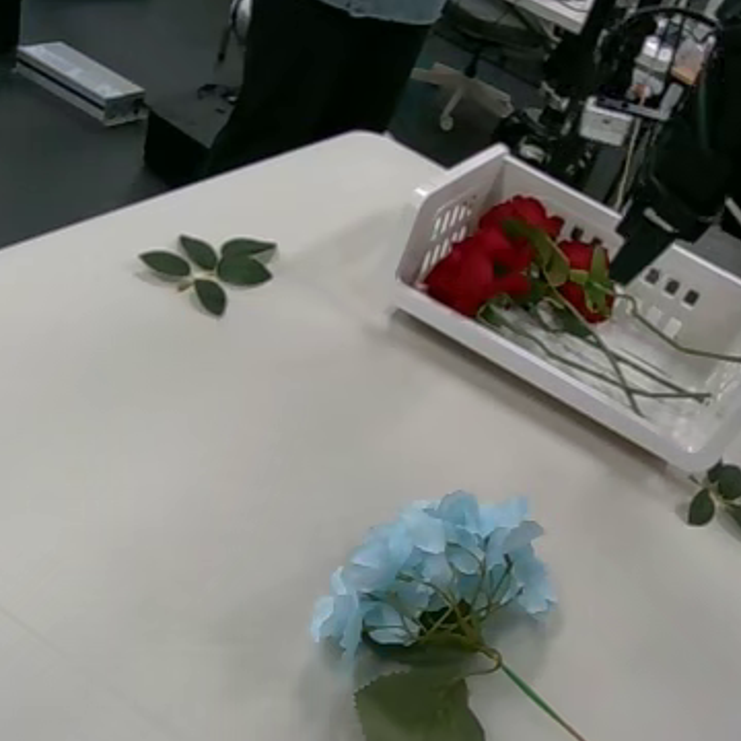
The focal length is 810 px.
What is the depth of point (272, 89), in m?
1.452
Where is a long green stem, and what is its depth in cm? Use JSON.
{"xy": [505, 667], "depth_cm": 51.6}
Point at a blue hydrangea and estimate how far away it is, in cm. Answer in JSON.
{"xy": [398, 581], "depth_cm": 45.2}
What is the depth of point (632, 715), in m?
0.523
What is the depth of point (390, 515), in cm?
58.7
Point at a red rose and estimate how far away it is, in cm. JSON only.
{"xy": [525, 210], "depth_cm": 90.2}
